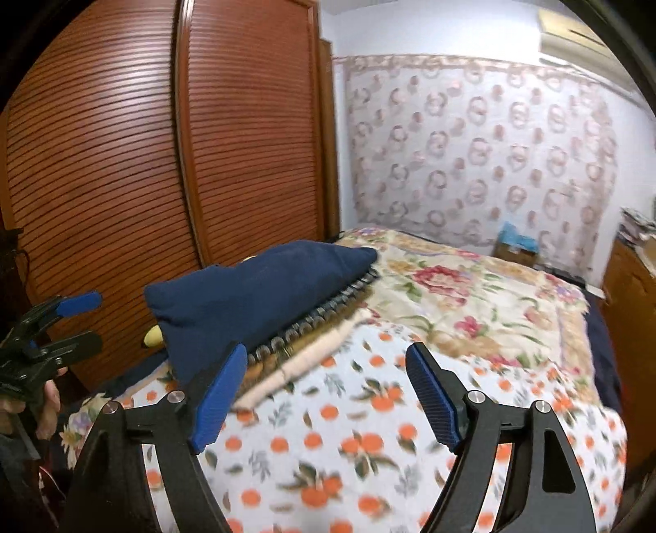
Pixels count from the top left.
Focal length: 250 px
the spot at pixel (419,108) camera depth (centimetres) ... 144.5
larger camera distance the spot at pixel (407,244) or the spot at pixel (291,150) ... spot at pixel (407,244)
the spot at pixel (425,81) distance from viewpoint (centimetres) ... 130.1
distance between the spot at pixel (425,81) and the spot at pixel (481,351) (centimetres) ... 177.9
